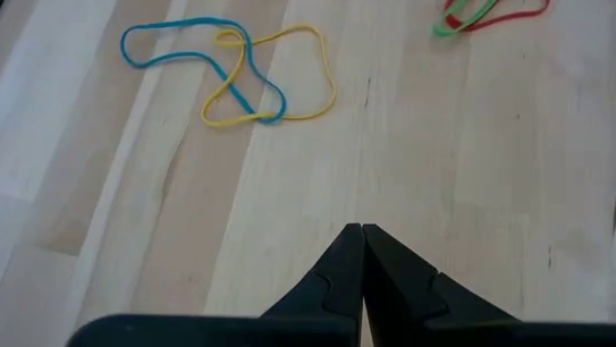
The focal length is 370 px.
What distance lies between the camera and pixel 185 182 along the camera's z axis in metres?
0.25

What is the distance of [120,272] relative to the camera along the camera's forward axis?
238 millimetres

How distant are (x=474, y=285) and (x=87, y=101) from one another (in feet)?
0.98

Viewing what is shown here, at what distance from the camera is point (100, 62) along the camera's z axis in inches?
11.26

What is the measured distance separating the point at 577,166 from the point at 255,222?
0.21m

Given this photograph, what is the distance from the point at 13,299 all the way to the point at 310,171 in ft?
0.69

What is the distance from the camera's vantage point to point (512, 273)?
0.708 feet

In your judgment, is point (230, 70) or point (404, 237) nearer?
point (404, 237)

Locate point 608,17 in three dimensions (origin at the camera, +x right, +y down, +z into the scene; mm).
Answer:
(216, -112, 258)

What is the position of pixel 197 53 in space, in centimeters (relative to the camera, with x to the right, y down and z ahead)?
(-8.3, -9.1, 28.0)

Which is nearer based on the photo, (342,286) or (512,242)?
(342,286)

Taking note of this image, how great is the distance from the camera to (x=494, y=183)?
9.14 inches

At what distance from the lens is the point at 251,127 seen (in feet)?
0.85

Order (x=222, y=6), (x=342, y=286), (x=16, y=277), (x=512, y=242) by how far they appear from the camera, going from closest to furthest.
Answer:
1. (x=342, y=286)
2. (x=512, y=242)
3. (x=16, y=277)
4. (x=222, y=6)

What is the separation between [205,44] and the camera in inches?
11.10

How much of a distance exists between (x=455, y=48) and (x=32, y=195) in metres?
0.32

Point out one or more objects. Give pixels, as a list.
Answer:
- rubber bands (234, 72)

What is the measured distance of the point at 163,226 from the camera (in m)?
0.24
